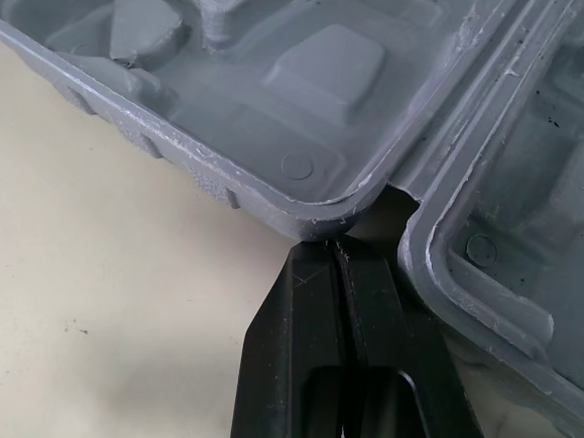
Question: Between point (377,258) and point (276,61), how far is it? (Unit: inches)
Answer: 2.6 in

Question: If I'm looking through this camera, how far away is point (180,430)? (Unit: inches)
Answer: 3.2 in

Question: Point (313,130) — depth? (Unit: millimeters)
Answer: 103 mm

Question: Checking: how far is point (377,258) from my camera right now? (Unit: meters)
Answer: 0.079 m

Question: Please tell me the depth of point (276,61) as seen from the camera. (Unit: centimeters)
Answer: 11.2 cm

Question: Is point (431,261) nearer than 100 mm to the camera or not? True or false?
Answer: true

